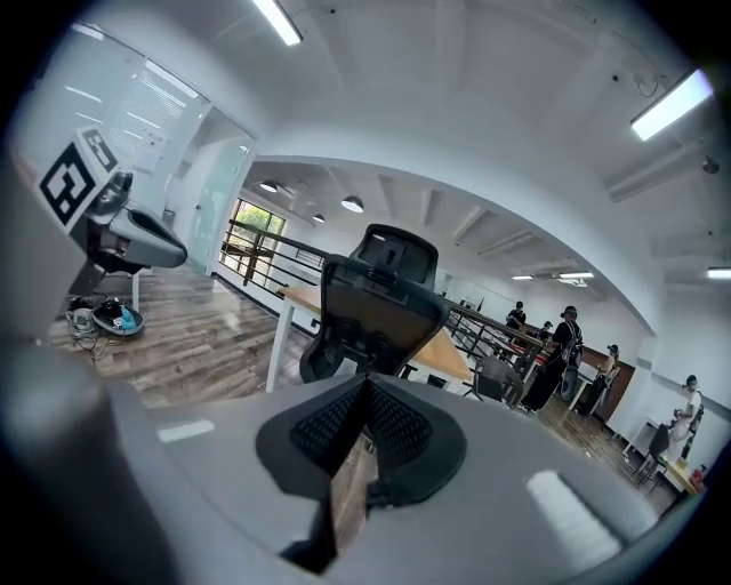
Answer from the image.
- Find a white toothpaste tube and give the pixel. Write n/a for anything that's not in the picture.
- n/a
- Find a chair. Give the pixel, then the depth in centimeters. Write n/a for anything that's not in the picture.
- x=374, y=307, 67.4 centimeters
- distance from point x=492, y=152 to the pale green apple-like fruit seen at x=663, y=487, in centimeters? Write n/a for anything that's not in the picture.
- n/a
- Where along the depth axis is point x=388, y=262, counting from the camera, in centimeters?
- Roughly 54.0 centimeters
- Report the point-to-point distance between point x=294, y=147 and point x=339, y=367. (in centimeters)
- Roughly 284.9 centimeters
